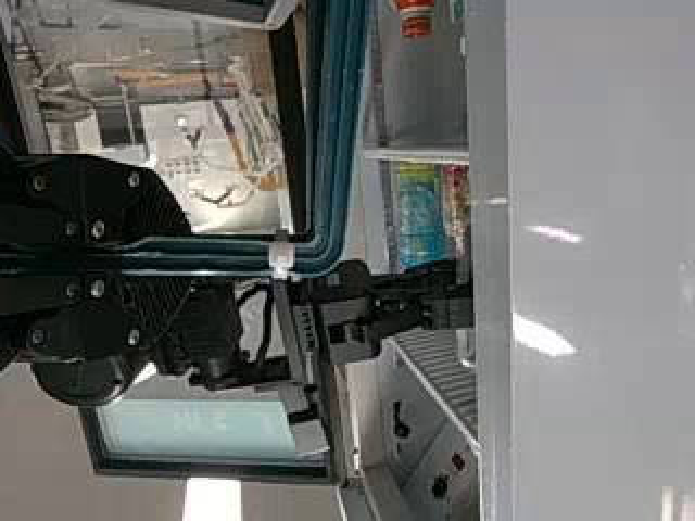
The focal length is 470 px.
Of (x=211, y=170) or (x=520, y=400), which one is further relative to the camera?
(x=211, y=170)

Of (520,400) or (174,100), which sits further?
(174,100)

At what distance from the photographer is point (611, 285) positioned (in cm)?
27.8

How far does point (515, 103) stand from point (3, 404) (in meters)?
2.03

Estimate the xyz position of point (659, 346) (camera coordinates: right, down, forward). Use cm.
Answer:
(19.0, 5.2, 28.8)

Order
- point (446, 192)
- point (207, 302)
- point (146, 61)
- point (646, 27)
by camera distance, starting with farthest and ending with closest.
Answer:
point (146, 61) > point (446, 192) > point (207, 302) > point (646, 27)

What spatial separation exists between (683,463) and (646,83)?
24.3 centimetres

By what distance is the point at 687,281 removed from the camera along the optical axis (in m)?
0.28

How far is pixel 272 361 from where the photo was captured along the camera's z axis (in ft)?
1.31

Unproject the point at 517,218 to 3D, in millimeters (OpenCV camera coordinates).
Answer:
(95, -24, 264)

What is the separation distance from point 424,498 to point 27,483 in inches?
65.06

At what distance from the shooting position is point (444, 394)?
549 mm

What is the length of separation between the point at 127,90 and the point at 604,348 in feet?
2.62

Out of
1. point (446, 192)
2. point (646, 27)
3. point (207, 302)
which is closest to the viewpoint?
point (646, 27)

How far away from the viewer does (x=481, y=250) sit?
0.28 metres

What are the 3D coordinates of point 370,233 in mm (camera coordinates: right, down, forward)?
(38, -45, 786)

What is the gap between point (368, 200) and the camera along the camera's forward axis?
77.5 centimetres

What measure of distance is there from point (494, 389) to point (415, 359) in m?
0.34

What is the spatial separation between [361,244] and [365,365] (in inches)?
8.51

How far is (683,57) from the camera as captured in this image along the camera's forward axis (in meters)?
0.25

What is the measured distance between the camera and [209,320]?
0.37 meters

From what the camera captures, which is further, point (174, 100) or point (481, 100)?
point (174, 100)

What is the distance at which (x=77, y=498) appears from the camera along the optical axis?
171.0 cm
